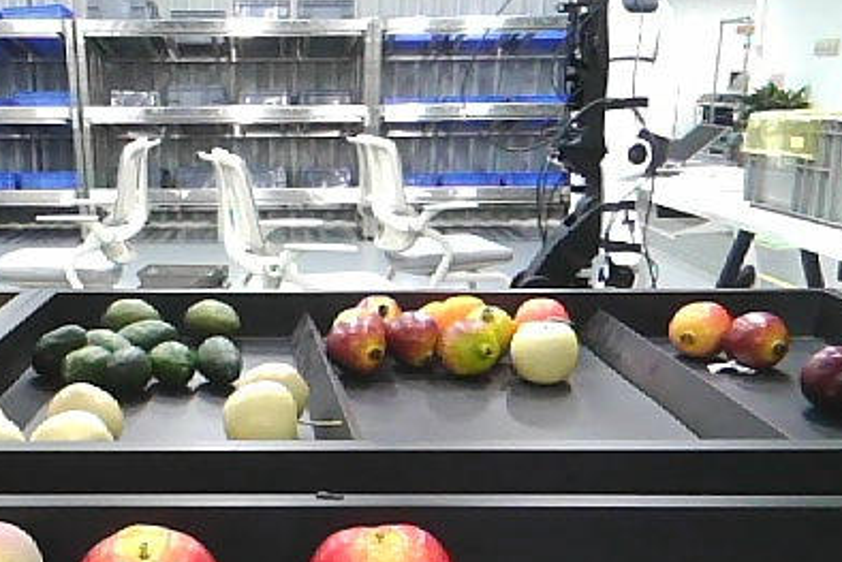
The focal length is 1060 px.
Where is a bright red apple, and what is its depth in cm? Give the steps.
Position in the image: (357, 340)
Edges: (328, 342), (385, 342)
Apparent size = 385 - 328 = 57 px
True size ≈ 7.4 cm
Depth = focal length × true size / apparent size = 1060 × 7.4 / 57 = 137.6 cm
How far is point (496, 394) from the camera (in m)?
1.290
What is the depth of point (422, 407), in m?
1.239
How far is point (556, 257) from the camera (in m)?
2.389
